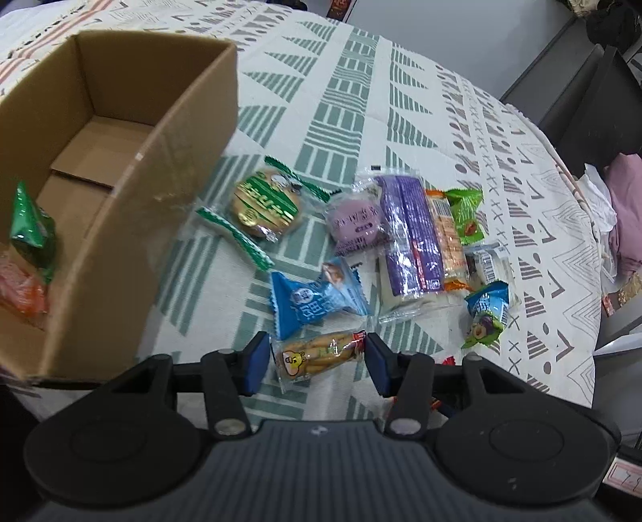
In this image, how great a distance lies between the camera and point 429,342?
0.211 meters

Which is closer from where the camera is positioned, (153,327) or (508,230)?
(153,327)

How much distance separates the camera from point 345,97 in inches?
12.27

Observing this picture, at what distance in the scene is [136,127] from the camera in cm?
19.4

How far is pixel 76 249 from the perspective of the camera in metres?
0.154

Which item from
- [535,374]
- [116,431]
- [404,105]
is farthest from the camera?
[404,105]

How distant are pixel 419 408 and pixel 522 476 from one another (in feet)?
0.109

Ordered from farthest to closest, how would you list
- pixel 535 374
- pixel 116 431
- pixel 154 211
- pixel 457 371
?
pixel 535 374
pixel 154 211
pixel 457 371
pixel 116 431

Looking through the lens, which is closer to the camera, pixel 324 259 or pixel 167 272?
pixel 167 272

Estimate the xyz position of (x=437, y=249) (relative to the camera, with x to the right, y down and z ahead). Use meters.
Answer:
(0.087, -0.013, 0.205)

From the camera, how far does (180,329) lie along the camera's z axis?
164 millimetres

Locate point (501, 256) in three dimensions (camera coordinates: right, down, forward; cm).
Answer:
(16.6, -1.0, 23.4)

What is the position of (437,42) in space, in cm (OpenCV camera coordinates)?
(58.4, -110.1, 106.9)

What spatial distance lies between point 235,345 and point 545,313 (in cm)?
31.9

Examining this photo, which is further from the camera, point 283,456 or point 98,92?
point 98,92

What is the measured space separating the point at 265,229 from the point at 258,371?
0.100m

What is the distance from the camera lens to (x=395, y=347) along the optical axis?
7.95 inches

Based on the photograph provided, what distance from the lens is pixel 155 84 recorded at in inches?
6.36

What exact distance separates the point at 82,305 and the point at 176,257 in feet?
0.341

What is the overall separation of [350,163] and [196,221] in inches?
5.75

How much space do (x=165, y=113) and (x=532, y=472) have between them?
0.270m

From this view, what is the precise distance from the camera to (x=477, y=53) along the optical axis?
103.6 cm

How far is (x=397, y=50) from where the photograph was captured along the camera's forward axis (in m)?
0.434
